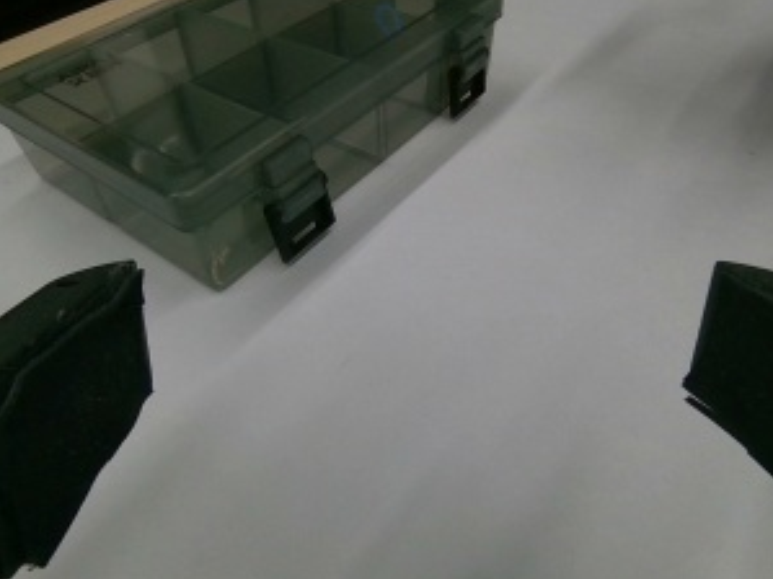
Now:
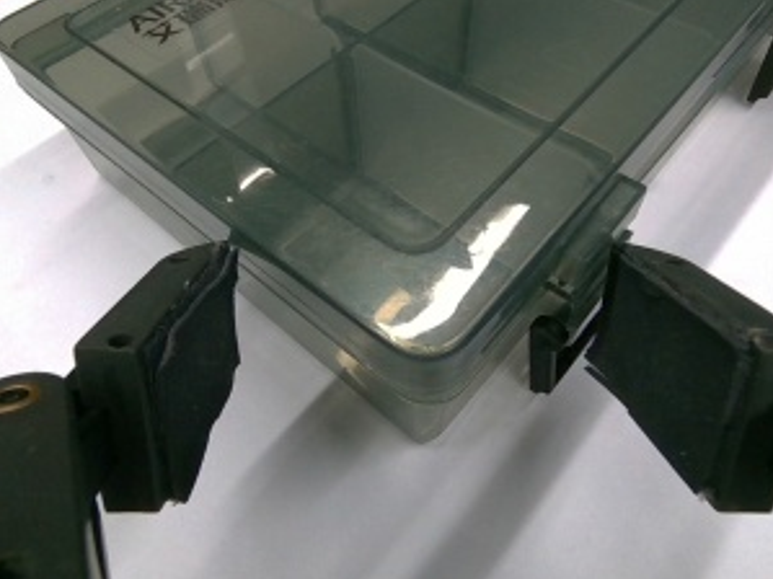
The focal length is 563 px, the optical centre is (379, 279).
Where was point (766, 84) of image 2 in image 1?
[454, 107]
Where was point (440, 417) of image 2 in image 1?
[221, 264]
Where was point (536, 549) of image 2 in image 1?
[275, 331]
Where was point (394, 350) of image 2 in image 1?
[173, 199]
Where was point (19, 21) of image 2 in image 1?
out of view
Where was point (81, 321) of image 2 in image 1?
[23, 252]
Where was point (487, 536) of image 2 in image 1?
[249, 328]
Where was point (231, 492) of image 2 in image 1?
hidden
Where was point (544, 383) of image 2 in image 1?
[287, 252]
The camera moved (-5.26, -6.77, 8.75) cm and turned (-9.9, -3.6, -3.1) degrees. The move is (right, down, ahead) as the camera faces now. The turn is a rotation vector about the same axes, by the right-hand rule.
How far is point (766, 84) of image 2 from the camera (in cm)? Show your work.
Same point in image 1: (454, 107)
Lens distortion: small
Without the rotation = (454, 107) rotated by (9.9, 3.6, 3.1) degrees = (510, -3)
Disparity in x = 510 − 766 = -256 px
Pixels from centre = 510 − 379 = 131 px
Depth = (focal length × move right − pixels from centre × move ahead) / disparity = (563 × (-5.26) − 131 × 8.75) / (-256) = (-2961.38 − 1146.25) / (-256) = -4107.63 / (-256) = 16.0 cm
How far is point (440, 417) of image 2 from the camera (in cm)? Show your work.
Same point in image 1: (221, 264)
Lens distortion: small
Without the rotation = (221, 264) rotated by (9.9, 3.6, 3.1) degrees = (259, 159)
Disparity in y = 159 − 417 = -258 px
Pixels from centre = 159 − 279 = -120 px
Depth = (focal length × move down − pixels from centre × move ahead) / disparity = (563 × (-6.77) − (-120) × 8.75) / (-258) = (-3811.51 − (-1050)) / (-258) = -2761.51 / (-258) = 10.7 cm
